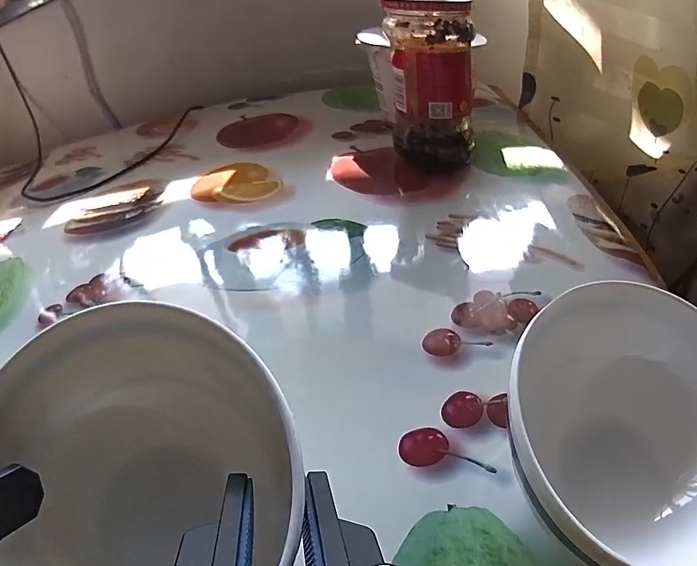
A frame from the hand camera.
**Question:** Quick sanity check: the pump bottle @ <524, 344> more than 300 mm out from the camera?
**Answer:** The camera can't see the pump bottle from here.

**Question:** how far the surface at <139, 360> from the surface at <219, 415>
Answer in millimeters. Use a full sentence.
**Answer:** The real-world distance between the surface at <139, 360> and the surface at <219, 415> is approximately 32 mm.

